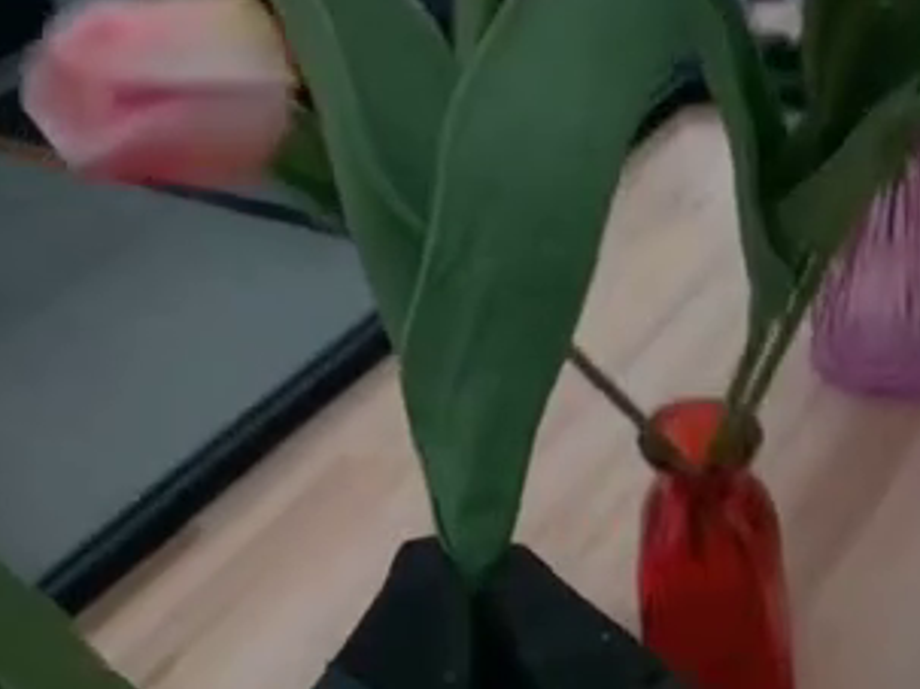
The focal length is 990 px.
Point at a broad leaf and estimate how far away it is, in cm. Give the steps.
Pixel: (587, 34)
Edges: (440, 167), (604, 224)
Span in the image = sqrt((604 - 440)^2 + (224 - 167)^2) = 174 px
Actual span ≈ 1.8 cm
Distance = focal length * actual span / span in the image = 990 * 1.8 / 174 = 10.2 cm
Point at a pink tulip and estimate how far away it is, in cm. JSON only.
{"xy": [156, 71], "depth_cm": 16.0}
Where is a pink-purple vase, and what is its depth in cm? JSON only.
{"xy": [900, 298], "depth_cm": 42.9}
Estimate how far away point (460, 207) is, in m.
0.10
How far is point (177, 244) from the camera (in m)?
2.71
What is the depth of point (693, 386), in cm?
48.8
